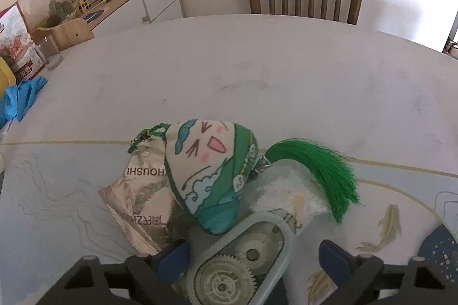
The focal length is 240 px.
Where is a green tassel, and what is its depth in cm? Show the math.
Pixel: (326, 163)
Opposite edges: (284, 140), (356, 203)
Size in pixels = √((356 - 284)² + (203 - 140)²) = 96 px
Physical size ≈ 6.7 cm
Distance from the camera = focal length · physical size / size in pixels = 240 · 6.7 / 96 = 16.8 cm
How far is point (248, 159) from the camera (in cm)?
15.7
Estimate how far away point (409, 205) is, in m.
0.177
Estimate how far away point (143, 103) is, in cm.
25.4
